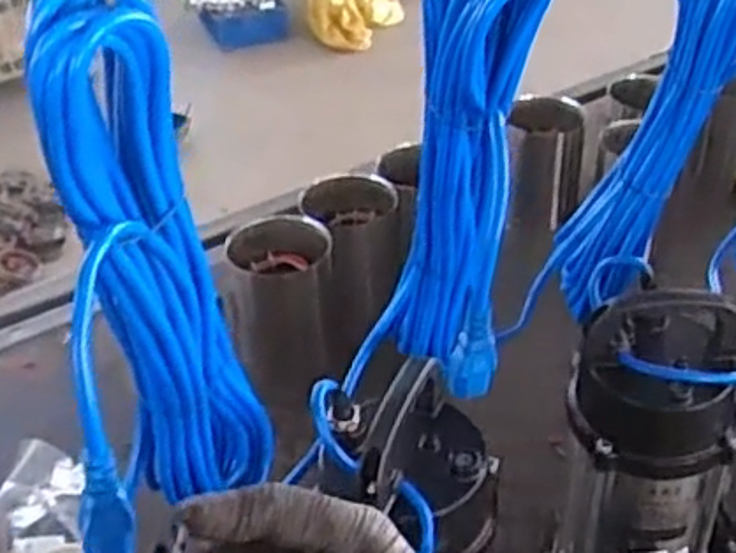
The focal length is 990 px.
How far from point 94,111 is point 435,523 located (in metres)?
0.328

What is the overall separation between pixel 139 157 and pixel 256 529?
182 mm

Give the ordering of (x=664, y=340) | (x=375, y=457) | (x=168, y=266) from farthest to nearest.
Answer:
(x=664, y=340) → (x=375, y=457) → (x=168, y=266)

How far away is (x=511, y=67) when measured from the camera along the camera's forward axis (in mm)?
567

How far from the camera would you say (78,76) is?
1.364ft

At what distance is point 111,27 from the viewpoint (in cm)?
41.5

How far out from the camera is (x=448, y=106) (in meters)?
0.566

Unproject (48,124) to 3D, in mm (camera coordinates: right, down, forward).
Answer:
(-134, -64, 426)

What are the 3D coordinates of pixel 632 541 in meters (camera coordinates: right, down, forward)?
(0.214, 0.214, 0.788)

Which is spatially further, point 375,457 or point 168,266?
point 375,457

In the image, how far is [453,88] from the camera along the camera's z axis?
22.00 inches

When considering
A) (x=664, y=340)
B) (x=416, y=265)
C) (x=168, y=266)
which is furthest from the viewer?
(x=664, y=340)

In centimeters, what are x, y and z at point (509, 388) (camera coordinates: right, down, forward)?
(16.6, 13.1, 114.6)

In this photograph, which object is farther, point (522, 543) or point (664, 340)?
point (522, 543)

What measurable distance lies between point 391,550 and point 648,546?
424mm

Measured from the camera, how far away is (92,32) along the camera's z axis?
1.341 ft

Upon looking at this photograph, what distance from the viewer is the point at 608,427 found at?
721 mm

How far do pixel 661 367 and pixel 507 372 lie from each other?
1.472 feet

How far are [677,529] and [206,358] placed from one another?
1.384ft

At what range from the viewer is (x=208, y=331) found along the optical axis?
558mm

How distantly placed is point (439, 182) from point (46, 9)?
0.866 feet

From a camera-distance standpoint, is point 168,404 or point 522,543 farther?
point 522,543

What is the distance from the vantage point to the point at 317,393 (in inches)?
24.80
